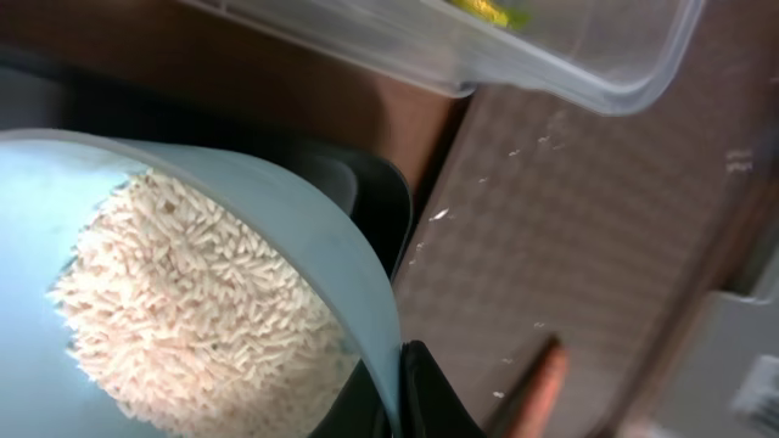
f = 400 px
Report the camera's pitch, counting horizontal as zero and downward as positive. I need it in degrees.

60°

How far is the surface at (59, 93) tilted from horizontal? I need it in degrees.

4°

